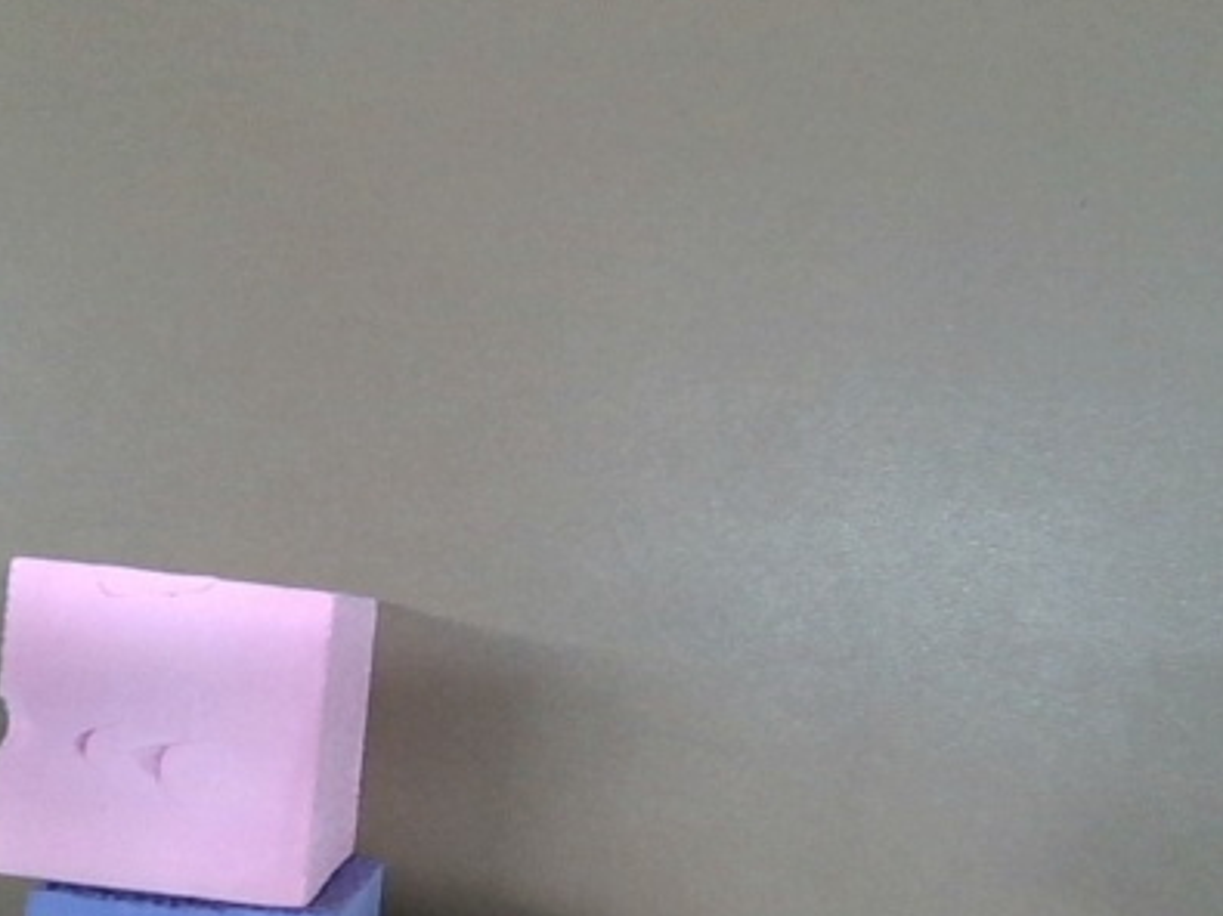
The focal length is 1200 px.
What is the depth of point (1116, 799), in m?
0.282
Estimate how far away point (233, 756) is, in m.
0.224
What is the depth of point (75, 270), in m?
0.279
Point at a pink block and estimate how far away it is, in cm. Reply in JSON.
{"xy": [178, 759], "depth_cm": 22.4}
